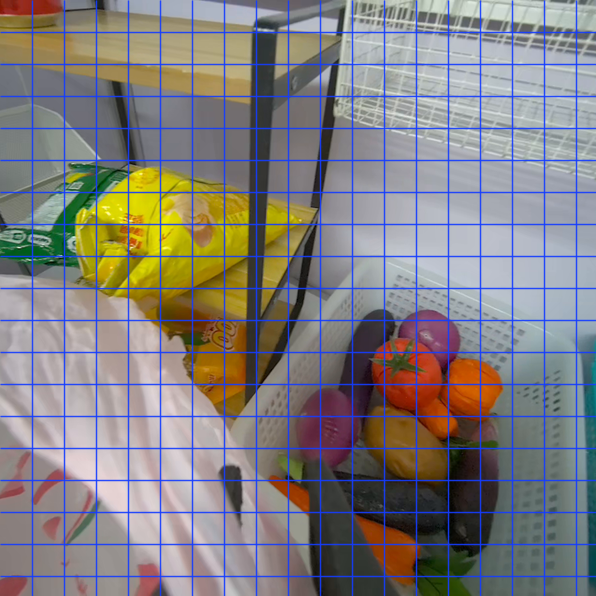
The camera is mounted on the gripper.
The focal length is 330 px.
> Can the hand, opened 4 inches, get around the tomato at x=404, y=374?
yes
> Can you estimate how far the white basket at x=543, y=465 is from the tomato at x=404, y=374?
5.4 inches
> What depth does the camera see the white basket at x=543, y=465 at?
12.2 inches
